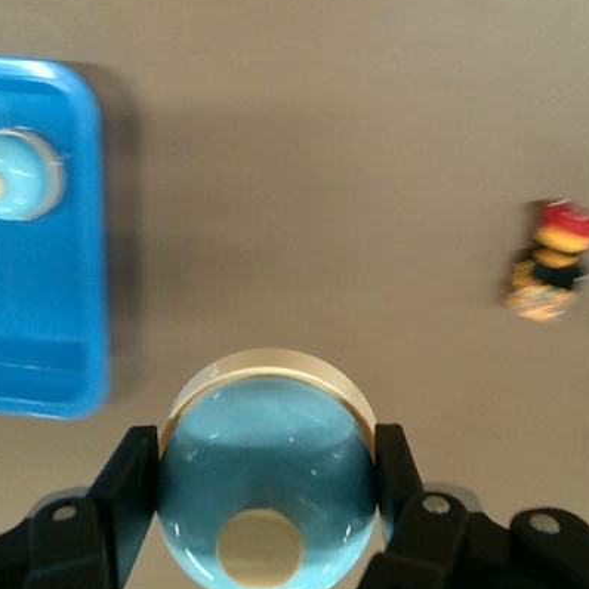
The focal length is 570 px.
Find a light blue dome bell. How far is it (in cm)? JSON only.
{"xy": [267, 466], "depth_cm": 13.4}
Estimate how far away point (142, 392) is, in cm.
45.9
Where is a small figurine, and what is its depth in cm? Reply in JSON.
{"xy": [546, 276], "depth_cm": 37.8}
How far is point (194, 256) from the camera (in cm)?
42.2
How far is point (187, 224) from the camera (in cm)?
41.5
